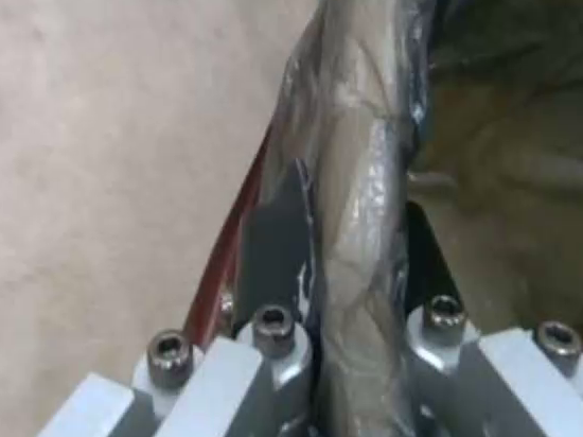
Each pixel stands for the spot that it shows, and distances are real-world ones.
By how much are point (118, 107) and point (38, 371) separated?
0.204m

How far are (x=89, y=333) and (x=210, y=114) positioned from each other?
0.210m

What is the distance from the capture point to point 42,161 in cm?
44.4

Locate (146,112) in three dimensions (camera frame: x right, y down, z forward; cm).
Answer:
(-14.3, -7.9, 50.3)

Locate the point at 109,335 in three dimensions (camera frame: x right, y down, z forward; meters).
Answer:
(-0.145, 0.070, 0.407)

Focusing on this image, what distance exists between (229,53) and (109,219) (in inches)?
8.17

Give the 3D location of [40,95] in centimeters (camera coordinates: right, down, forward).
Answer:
(-23.6, -8.6, 46.9)

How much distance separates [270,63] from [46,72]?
24.1 centimetres

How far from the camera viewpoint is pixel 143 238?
45.0cm

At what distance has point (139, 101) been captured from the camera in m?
0.505

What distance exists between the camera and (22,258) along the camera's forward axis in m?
0.407

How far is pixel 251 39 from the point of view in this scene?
59.1cm

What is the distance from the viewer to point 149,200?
0.466 m

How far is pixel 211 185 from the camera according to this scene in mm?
498

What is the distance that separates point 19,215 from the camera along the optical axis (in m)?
0.419

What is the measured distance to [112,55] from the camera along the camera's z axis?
0.515 meters
